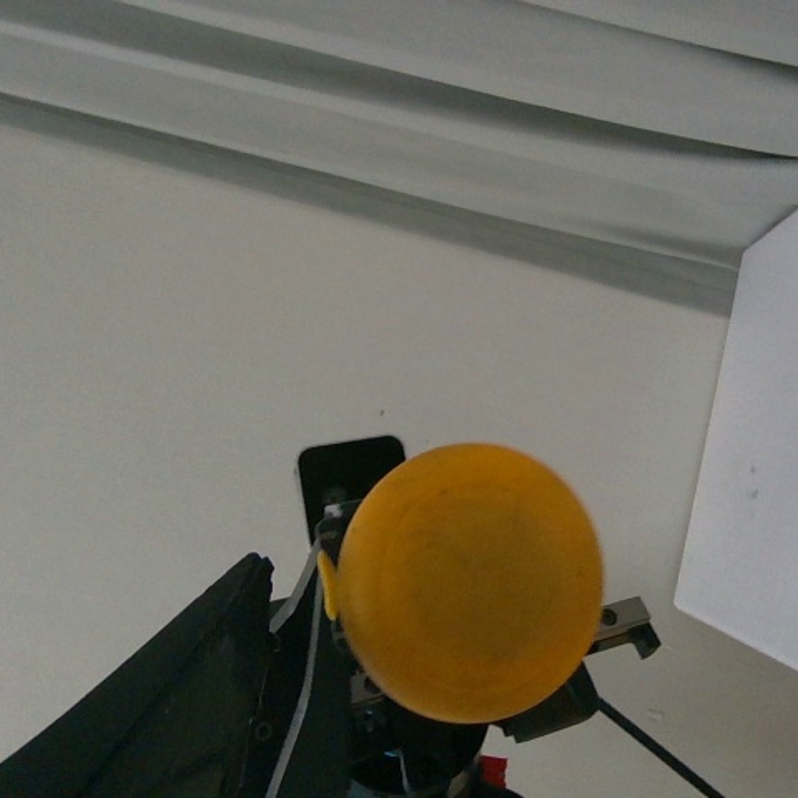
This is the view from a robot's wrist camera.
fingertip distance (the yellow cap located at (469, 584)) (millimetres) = 15
